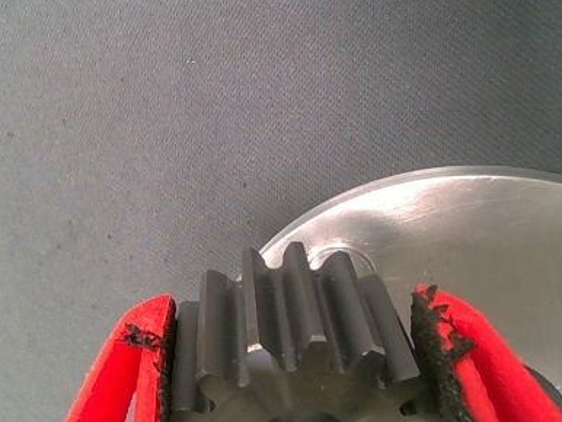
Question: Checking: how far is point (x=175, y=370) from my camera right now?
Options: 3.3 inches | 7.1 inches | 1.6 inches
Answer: 3.3 inches

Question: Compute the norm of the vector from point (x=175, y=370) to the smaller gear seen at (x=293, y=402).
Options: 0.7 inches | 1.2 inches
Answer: 0.7 inches

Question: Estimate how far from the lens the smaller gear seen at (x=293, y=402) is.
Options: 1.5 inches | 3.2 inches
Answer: 3.2 inches

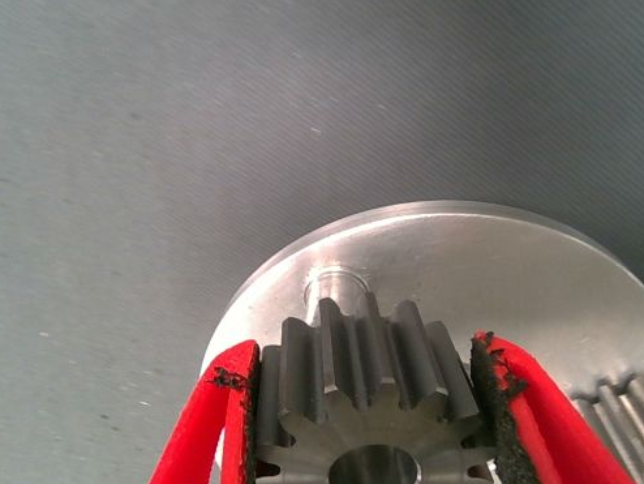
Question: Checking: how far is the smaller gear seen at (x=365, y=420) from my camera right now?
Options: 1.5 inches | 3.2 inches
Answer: 3.2 inches

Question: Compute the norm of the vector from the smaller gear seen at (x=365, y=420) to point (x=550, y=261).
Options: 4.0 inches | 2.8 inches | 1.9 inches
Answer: 2.8 inches

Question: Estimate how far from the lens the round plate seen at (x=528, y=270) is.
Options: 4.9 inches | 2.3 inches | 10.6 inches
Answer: 4.9 inches

